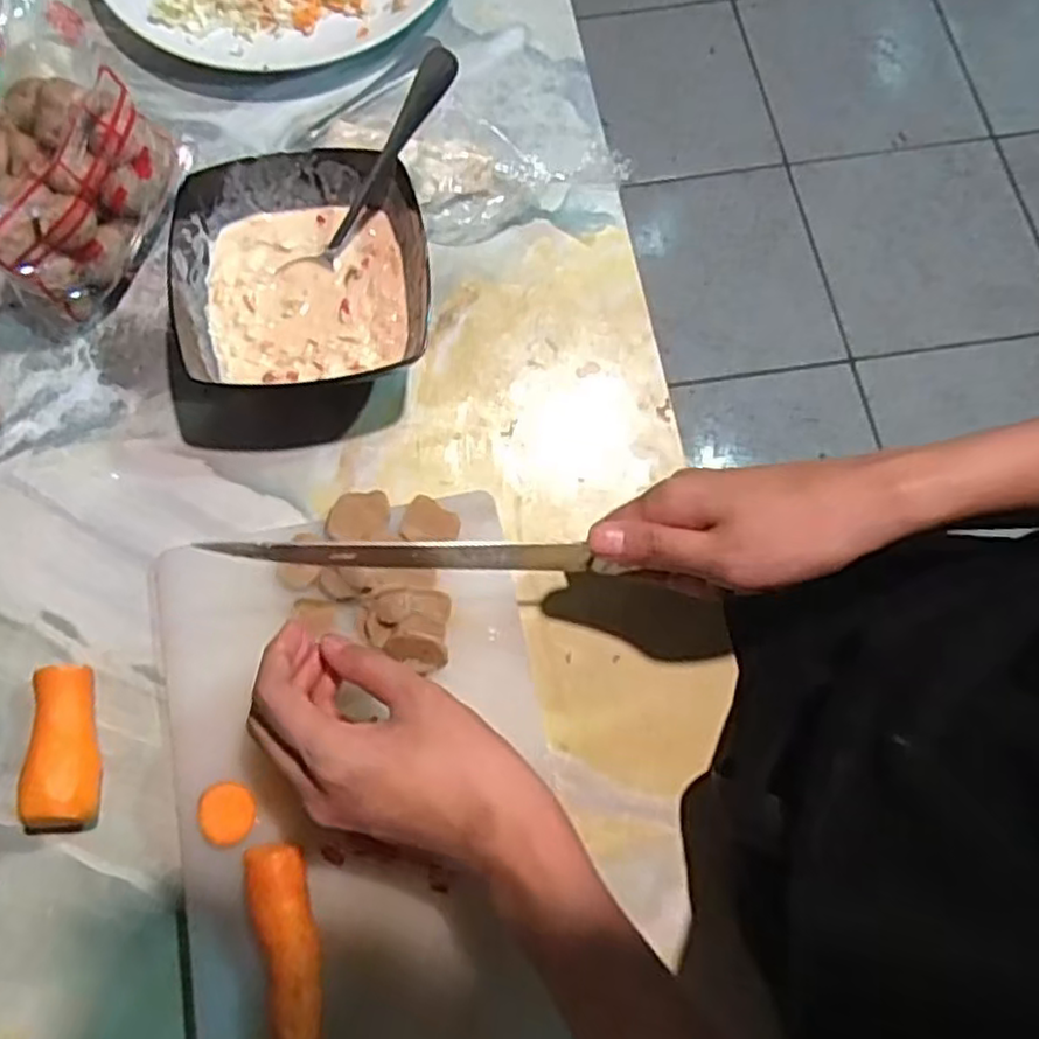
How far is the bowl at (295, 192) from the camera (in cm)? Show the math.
Edges: (168, 275), (430, 275)
True span ≈ 15.3 cm
Apparent span = 430 - 168 = 262 px
Focal length ≈ 810 px
Distance = focal length * true span / apparent span = 810 * 15.3 / 262 = 47.3 cm
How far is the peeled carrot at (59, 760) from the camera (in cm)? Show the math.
Edges: (60, 665), (59, 834)
True span ≈ 8.6 cm
Apparent span = sqrt((60 - 59)^2 + (834 - 665)^2) = 169 px
Distance = focal length * true span / apparent span = 810 * 8.6 / 169 = 41.2 cm
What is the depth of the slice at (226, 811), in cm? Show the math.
Edges: (226, 781), (226, 849)
True span ≈ 3.4 cm
Apparent span = 849 - 781 = 68 px
Distance = focal length * true span / apparent span = 810 * 3.4 / 68 = 40.5 cm
